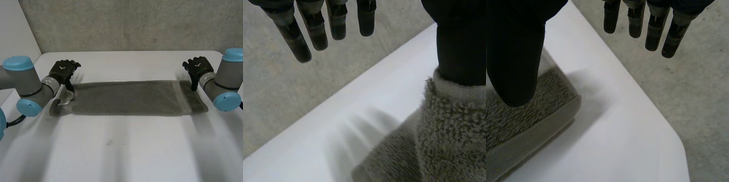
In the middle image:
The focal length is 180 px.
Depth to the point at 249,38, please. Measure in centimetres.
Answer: 44.4 cm
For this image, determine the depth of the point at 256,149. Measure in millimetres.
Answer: 478 mm
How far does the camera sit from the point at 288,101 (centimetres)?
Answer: 49.3 cm
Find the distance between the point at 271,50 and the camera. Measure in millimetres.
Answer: 464 mm
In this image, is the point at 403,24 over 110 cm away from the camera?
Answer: no
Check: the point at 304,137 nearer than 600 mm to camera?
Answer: yes
